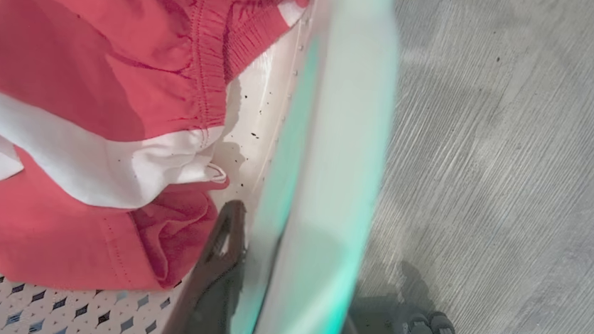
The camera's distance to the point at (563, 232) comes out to 386 mm.
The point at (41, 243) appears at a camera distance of 148 mm.
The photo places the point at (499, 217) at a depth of 389 mm.
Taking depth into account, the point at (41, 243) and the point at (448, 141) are 358 mm apart.
